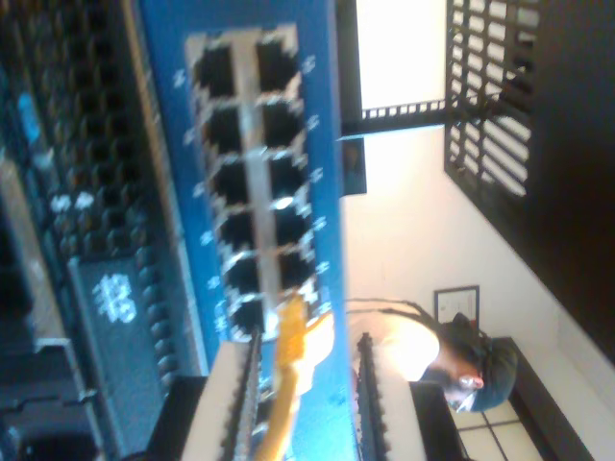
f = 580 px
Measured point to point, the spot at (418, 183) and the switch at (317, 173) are three hundred three centimetres apart.
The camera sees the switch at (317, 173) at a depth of fifteen centimetres.
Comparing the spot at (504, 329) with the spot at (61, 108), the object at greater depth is the spot at (504, 329).
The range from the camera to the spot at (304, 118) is fifteen centimetres.
